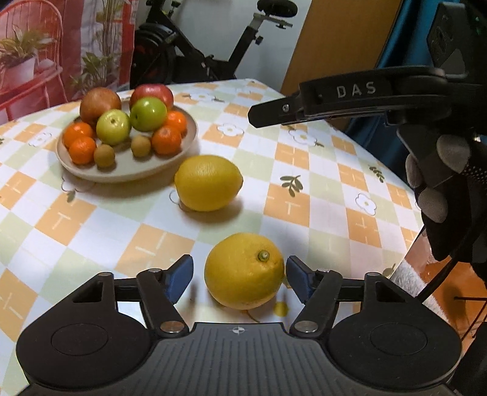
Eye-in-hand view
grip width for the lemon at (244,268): 48 millimeters
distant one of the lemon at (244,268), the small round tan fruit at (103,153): the small round tan fruit
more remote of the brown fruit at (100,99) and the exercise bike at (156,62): the exercise bike
